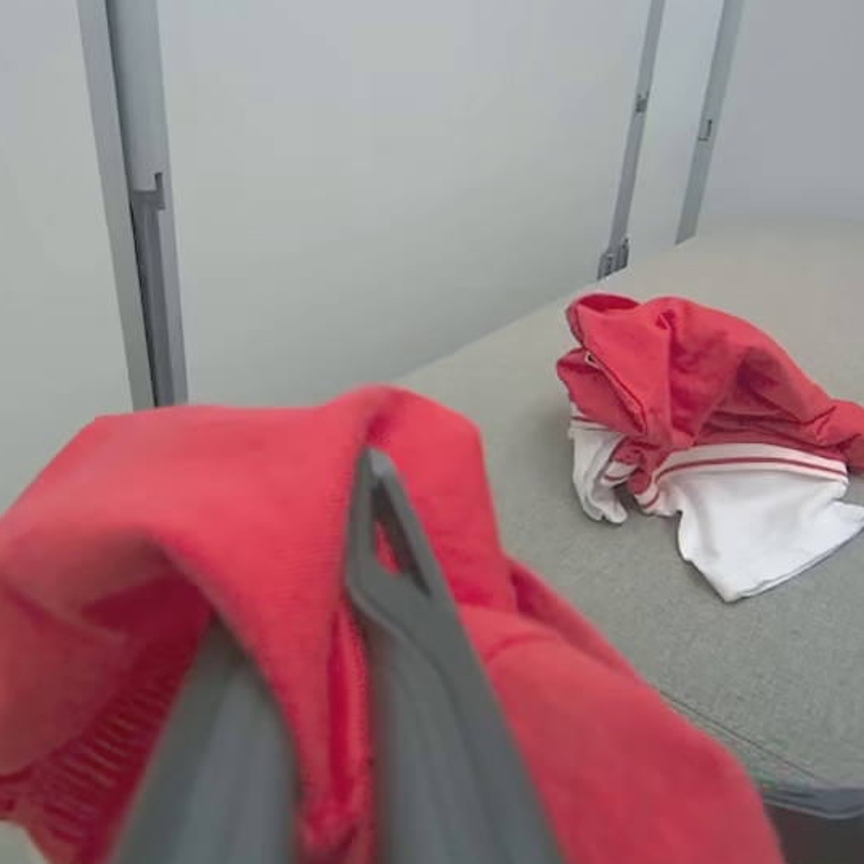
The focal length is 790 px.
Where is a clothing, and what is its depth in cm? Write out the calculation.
Pixel: (712, 426)
Edge pixels: (565, 355), (854, 534)
Span in the image = sqrt((854 - 565)^2 + (534 - 355)^2) = 340 px
True span: about 20.0 cm
Depth = focal length * true span / span in the image = 790 * 20.0 / 340 = 46.5 cm
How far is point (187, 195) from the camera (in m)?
0.758
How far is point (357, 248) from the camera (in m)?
0.970
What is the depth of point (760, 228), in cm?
114.3
